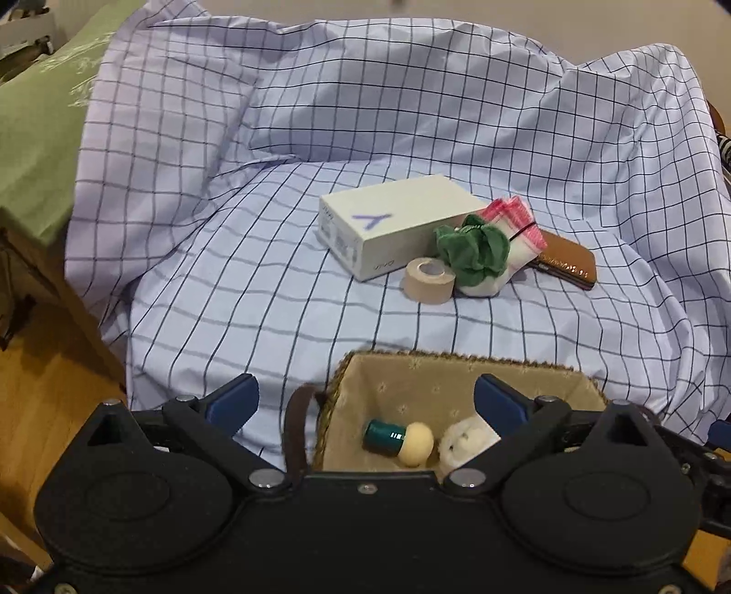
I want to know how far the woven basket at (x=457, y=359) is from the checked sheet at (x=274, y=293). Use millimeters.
181 millimetres
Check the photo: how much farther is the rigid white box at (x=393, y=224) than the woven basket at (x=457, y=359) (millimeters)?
51 millimetres
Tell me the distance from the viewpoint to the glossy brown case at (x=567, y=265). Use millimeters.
369 millimetres
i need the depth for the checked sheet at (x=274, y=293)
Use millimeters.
322 millimetres
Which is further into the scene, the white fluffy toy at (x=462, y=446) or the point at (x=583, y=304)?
the point at (x=583, y=304)
